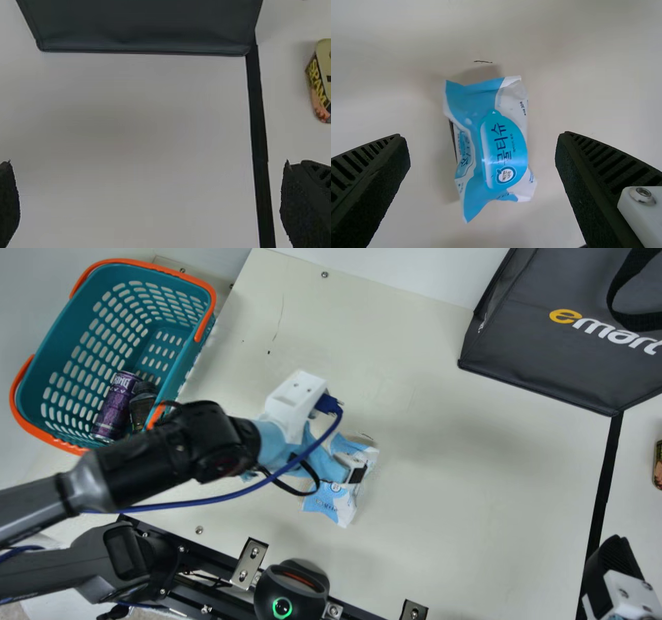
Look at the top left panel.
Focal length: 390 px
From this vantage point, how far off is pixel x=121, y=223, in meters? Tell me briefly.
Seen from the camera, pixel x=121, y=223 lies at a depth of 0.427 m.
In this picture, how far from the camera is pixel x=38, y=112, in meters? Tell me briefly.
The camera is separated from pixel x=38, y=112 by 0.496 m.
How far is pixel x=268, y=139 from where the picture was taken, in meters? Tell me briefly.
Along the camera's viewing axis, pixel x=268, y=139 is 0.475 m out.
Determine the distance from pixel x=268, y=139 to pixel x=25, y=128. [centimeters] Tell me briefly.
Between pixel x=268, y=139 and pixel x=25, y=128, the distance is 30.3 cm.
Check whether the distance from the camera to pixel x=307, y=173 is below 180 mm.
Yes.
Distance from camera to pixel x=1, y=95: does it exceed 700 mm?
No.
